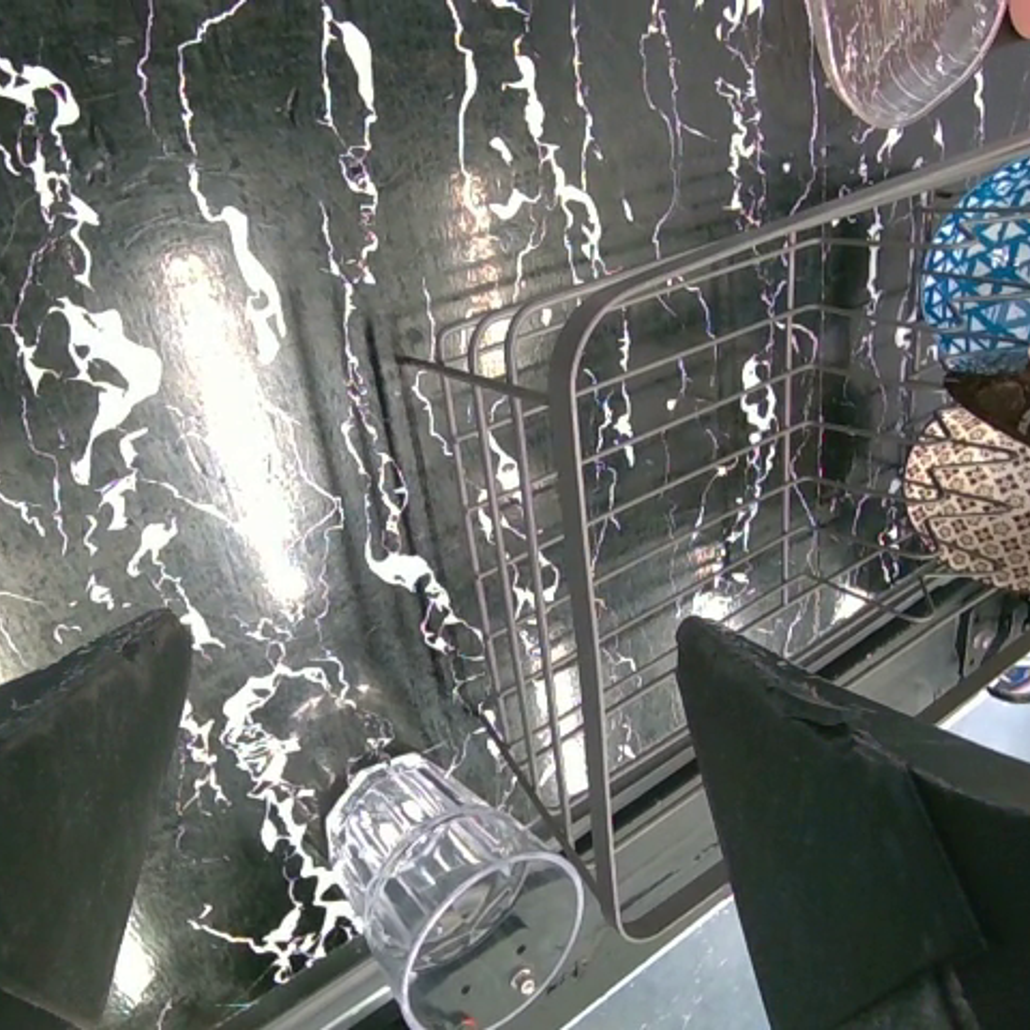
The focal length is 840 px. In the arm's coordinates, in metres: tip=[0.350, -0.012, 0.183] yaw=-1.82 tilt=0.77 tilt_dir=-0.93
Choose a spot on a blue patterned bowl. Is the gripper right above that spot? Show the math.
Blue patterned bowl: pixel (1028, 262)
Going straight down, the gripper lands at: (183, 453)
Error right in the picture ≈ 0.426 m
Error up in the picture ≈ 0.069 m
Picture right, in the arm's axes = (cos(yaw), sin(yaw)) = (cos(-1.82), sin(-1.82)) = (-0.247, -0.969)
Picture up, in the arm's axes = (-sin(yaw), cos(yaw)) = (0.969, -0.247)
Move = error right * picture right + error up * picture up = 0.426 * (-0.247, -0.969) + 0.069 * (0.969, -0.247) = (-0.038, -0.430) m
Goal = tip + move = (0.350, -0.012) + (-0.038, -0.430) = (0.312, -0.442) m
Length of the move = sqrt((-0.038)^2 + (-0.430)^2) = 0.432 m
Lined up (within 0.02 m)? 0.432 >= 0.02, so no
